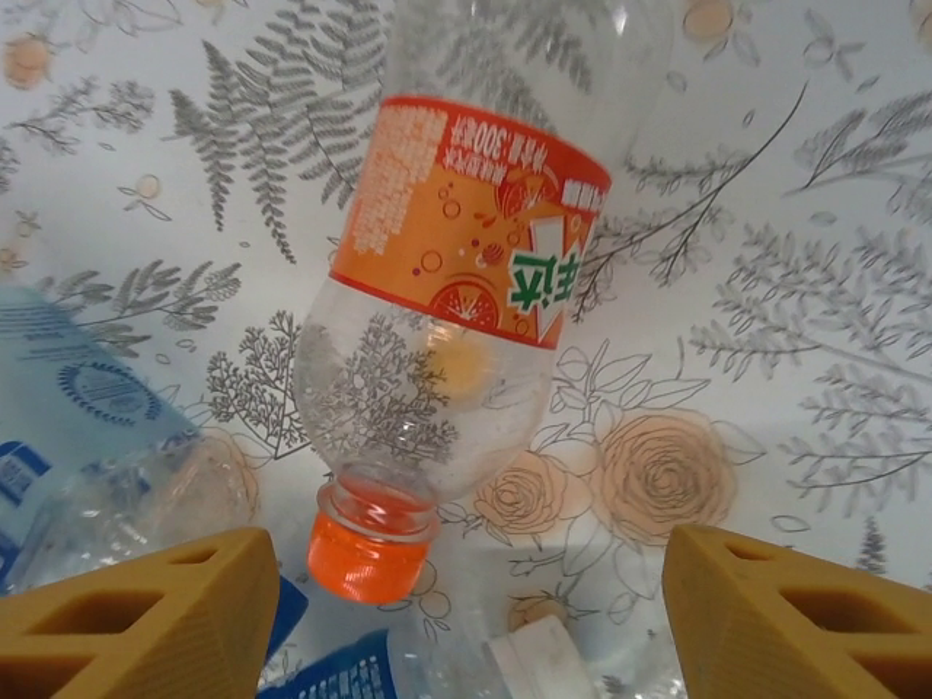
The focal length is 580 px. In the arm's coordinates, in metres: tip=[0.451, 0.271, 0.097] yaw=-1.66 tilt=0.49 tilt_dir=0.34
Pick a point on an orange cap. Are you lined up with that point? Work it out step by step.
Orange cap: at (364, 568)
Spot straight below the gripper: (529, 458)
Offset right in the picture: about -0.033 m
Offset up in the picture: about -0.019 m
Picture right, in the arm's axes = (cos(yaw), sin(yaw)) = (cos(-1.66), sin(-1.66)) = (-0.089, -0.996)
Picture up, in the arm's axes = (-sin(yaw), cos(yaw)) = (0.996, -0.089)
Move = offset right * picture right + offset up * picture up = -0.033 * (-0.089, -0.996) + (-0.019) * (0.996, -0.089) = (-0.016, 0.035) m
New position = tip + move = (0.451, 0.271) + (-0.016, 0.035) = (0.435, 0.306) m
Length of the move = sqrt((-0.016)^2 + 0.035^2) = 0.038 m
Lined up (within 0.02 m)? 0.038 >= 0.02, so no
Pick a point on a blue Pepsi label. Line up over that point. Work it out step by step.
Blue Pepsi label: at (357, 670)
Spot straight below the gripper: (529, 458)
Offset right in the picture: about -0.039 m
Offset up in the picture: about -0.048 m
Picture right, in the arm's axes = (cos(yaw), sin(yaw)) = (cos(-1.66), sin(-1.66)) = (-0.089, -0.996)
Picture up, in the arm's axes = (-sin(yaw), cos(yaw)) = (0.996, -0.089)
Move = offset right * picture right + offset up * picture up = -0.039 * (-0.089, -0.996) + (-0.048) * (0.996, -0.089) = (-0.044, 0.043) m
New position = tip + move = (0.451, 0.271) + (-0.044, 0.043) = (0.407, 0.314) m
Length of the move = sqrt((-0.044)^2 + 0.043^2) = 0.062 m
Lined up already (within 0.02 m)? 0.062 >= 0.02, so no
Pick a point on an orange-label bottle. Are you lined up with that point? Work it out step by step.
Orange-label bottle: at (474, 214)
Spot straight below the gripper: (529, 458)
Offset right in the picture: about -0.003 m
Offset up in the picture: about 0.059 m
Picture right, in the arm's axes = (cos(yaw), sin(yaw)) = (cos(-1.66), sin(-1.66)) = (-0.089, -0.996)
Picture up, in the arm's axes = (-sin(yaw), cos(yaw)) = (0.996, -0.089)
Move = offset right * picture right + offset up * picture up = -0.003 * (-0.089, -0.996) + 0.059 * (0.996, -0.089) = (0.059, -0.002) m
New position = tip + move = (0.451, 0.271) + (0.059, -0.002) = (0.510, 0.269) m
Length of the move = sqrt(0.059^2 + (-0.002)^2) = 0.059 m
Lined up (within 0.02 m)? 0.059 >= 0.02, so no
